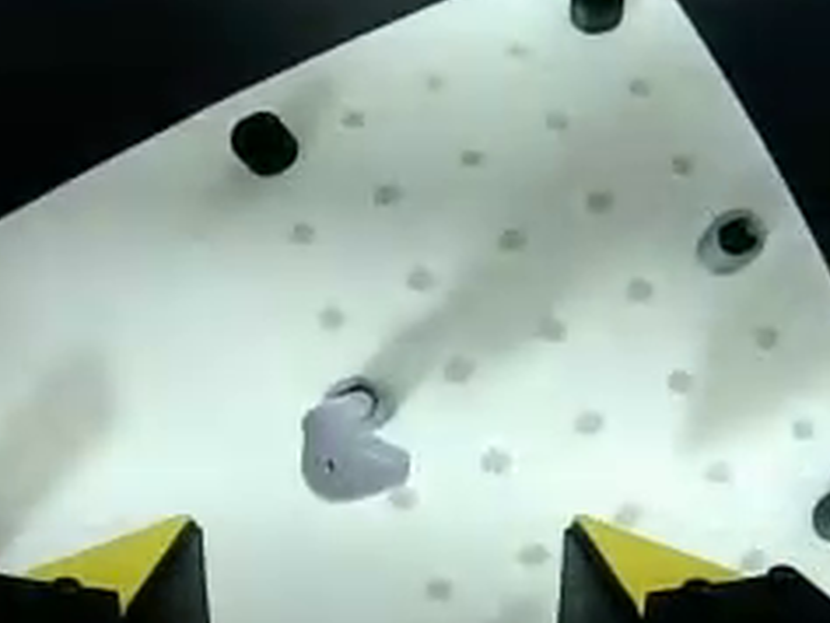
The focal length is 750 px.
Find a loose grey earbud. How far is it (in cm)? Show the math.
Position in the image: (348, 446)
Endpoints: (302, 467), (381, 431)
Size in pixels = √((381 - 302)² + (467 - 431)²) = 87 px
True size ≈ 1.4 cm
Depth = focal length × true size / size in pixels = 750 × 1.4 / 87 = 12.1 cm
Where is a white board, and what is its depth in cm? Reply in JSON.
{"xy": [520, 222], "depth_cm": 15.2}
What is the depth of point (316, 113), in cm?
16.6
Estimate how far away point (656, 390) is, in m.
0.140
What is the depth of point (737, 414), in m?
0.136
